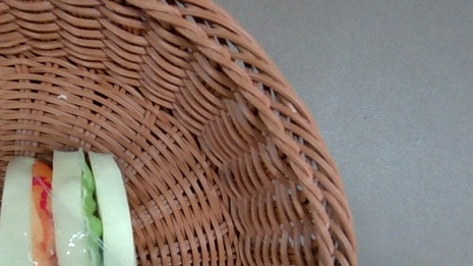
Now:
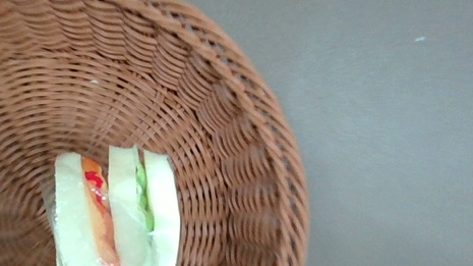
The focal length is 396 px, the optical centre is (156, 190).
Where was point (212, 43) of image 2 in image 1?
[222, 41]
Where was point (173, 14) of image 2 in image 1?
[168, 1]
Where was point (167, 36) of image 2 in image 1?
[161, 31]
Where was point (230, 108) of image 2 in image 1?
[247, 131]
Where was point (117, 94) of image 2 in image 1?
[93, 113]
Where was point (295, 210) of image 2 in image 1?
out of view
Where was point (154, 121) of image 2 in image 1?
[142, 150]
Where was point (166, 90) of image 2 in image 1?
[158, 108]
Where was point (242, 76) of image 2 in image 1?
[265, 88]
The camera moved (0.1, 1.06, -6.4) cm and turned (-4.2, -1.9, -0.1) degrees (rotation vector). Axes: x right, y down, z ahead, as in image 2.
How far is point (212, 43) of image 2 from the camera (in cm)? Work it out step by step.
Same point in image 1: (222, 41)
Lens distortion: small
Corrected for the turn = (222, 41) rotated by (4.2, 1.9, 0.1) degrees = (238, 6)
Parallax in y = 6 - 43 = -37 px
Pixels from centre = 6 - 190 = -184 px
Depth = (focal length * move down - pixels from centre * move ahead) / parallax = (396 * 1.06 - (-184) * (-6.4)) / (-37) = (419.76 - 1177.6) / (-37) = -757.84 / (-37) = 20.5 cm
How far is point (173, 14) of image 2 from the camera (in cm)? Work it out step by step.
Same point in image 1: (168, 1)
Lens distortion: small
Corrected for the turn = (168, 1) rotated by (4.2, 1.9, 0.1) degrees = (182, -36)
Parallax in y = -36 - 14 = -50 px
Pixels from centre = -36 - 190 = -226 px
Depth = (focal length * move down - pixels from centre * move ahead) / parallax = (396 * 1.06 - (-226) * (-6.4)) / (-50) = (419.76 - 1446.4) / (-50) = -1026.64 / (-50) = 20.5 cm
